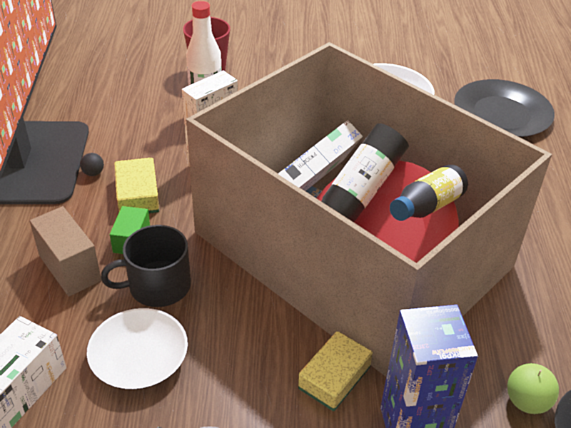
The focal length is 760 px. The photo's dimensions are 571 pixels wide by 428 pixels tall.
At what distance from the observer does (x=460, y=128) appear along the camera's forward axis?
1101mm

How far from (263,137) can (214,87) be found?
116mm

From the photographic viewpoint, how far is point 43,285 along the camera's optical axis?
111.5cm

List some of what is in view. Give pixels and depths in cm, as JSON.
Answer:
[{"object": "sponge", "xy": [136, 185], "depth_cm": 122.6}, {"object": "box", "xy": [322, 157], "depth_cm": 117.3}, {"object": "plate", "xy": [507, 105], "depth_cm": 147.7}]

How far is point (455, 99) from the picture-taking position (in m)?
1.47

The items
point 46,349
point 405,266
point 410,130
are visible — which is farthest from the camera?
point 410,130

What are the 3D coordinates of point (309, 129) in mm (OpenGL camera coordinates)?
(41, 144, -1289)

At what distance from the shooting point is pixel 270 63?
62.03 inches

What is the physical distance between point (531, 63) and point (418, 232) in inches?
27.01

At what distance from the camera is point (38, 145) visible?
4.398 feet

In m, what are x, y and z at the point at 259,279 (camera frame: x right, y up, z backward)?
(-0.039, -0.097, -1.130)

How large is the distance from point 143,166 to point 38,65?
0.29m

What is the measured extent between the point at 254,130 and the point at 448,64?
0.60 m

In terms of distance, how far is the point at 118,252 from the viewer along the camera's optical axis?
116.4 cm

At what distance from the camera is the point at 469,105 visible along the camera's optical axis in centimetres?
146.6

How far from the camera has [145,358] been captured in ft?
3.35

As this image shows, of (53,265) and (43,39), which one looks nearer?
(53,265)

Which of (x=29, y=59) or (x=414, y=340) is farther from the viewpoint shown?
(x=29, y=59)
